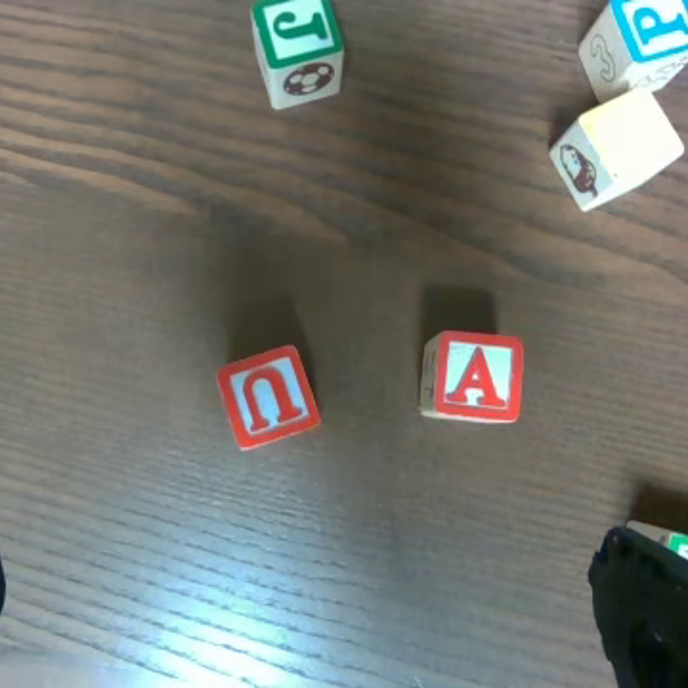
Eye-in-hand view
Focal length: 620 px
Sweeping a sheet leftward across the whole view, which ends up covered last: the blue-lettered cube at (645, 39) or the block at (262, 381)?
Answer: The block
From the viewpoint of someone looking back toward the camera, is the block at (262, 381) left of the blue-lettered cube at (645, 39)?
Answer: No
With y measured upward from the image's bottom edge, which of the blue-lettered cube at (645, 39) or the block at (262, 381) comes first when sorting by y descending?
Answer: The blue-lettered cube
